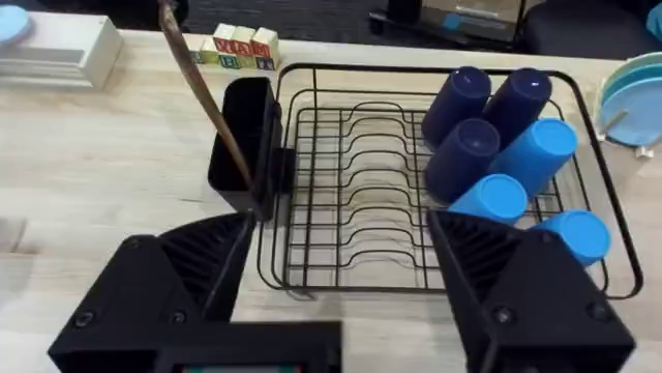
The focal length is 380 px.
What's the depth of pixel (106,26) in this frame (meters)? Approximately 0.609 meters.
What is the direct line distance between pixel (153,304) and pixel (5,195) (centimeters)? Looks like 56.8 centimeters.
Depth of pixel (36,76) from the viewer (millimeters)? The camera is 598 millimeters from pixel (36,76).
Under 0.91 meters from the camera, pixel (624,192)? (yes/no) yes
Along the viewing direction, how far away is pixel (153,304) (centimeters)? 12.1 centimeters.
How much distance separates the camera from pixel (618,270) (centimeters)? Close to 48.5 centimeters.
